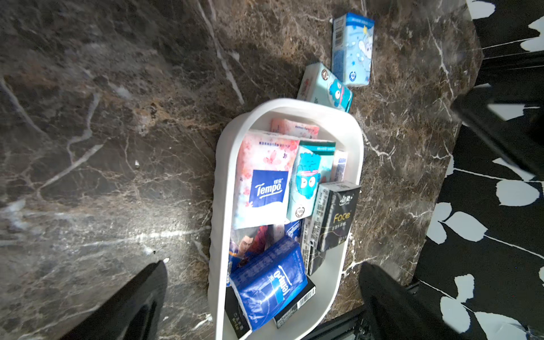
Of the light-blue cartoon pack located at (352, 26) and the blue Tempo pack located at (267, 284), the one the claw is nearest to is the blue Tempo pack.
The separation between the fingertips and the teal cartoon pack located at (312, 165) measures 4.1 inches.
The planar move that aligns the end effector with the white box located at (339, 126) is 3.0 inches right and 1.2 inches up.
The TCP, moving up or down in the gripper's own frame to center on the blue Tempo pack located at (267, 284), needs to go 3.3 inches down.
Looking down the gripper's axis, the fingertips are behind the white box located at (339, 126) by 5.3 inches.
